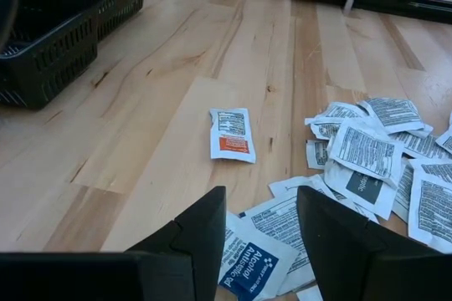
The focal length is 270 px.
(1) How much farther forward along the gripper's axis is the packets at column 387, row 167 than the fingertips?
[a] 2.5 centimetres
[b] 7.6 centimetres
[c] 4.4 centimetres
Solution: b
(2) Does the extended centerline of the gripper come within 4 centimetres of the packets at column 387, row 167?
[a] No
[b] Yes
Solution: a
